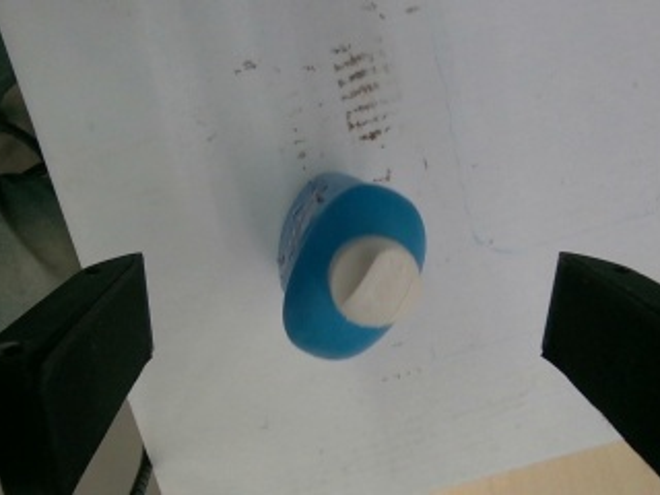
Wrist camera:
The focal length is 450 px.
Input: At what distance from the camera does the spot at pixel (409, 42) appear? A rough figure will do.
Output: roughly 33 centimetres
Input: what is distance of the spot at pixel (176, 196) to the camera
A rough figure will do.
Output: roughly 33 centimetres
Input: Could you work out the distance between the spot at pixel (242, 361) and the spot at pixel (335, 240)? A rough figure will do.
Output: roughly 22 centimetres
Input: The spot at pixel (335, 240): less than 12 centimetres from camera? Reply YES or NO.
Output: NO
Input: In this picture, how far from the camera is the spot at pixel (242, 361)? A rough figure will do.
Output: roughly 36 centimetres
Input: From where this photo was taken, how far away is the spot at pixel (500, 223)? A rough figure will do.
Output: roughly 37 centimetres
